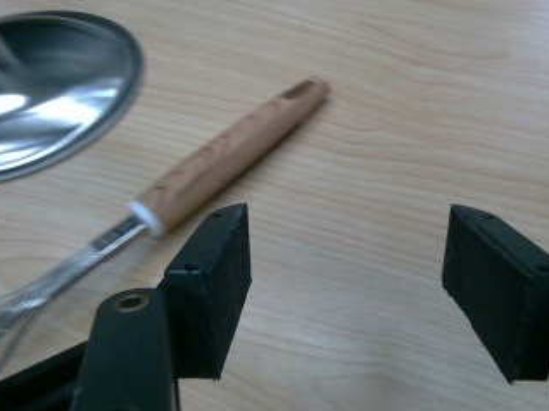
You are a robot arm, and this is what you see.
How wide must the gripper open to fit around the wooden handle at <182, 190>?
1.9 centimeters
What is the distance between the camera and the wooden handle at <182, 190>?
16.0 centimeters
